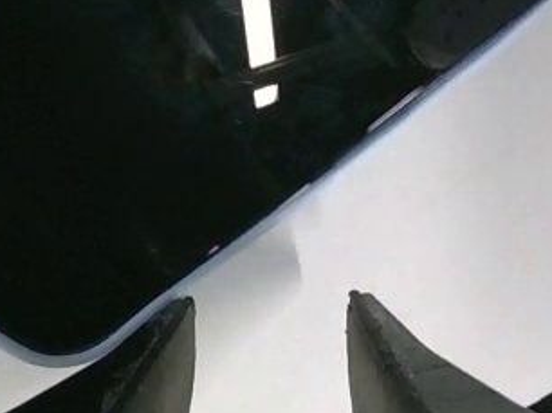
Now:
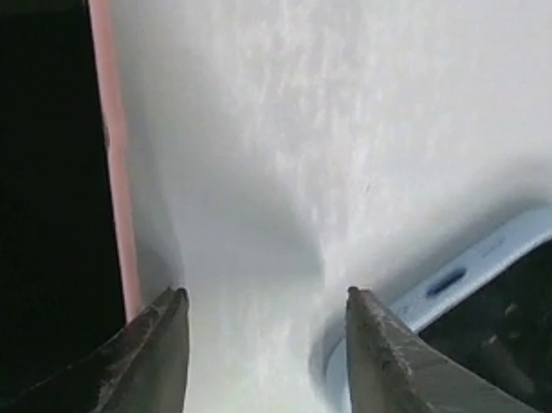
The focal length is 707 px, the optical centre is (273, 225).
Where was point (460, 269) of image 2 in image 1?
out of view
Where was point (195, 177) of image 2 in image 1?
out of view
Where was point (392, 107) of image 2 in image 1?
out of view
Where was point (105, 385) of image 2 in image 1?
on the gripper
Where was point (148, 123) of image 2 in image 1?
out of view
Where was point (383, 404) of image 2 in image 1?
on the gripper
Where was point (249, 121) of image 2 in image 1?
out of view
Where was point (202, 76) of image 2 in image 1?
out of view
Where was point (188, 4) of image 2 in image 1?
out of view
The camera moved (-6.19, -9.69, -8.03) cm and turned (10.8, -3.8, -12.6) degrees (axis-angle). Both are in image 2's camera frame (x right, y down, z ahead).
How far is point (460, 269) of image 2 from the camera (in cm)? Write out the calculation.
Match in image 1: out of view, so can't triangulate
Depth ≈ 17.0 cm
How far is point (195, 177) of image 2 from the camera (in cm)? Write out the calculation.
Match in image 1: out of view, so can't triangulate
Depth ≈ 14.4 cm
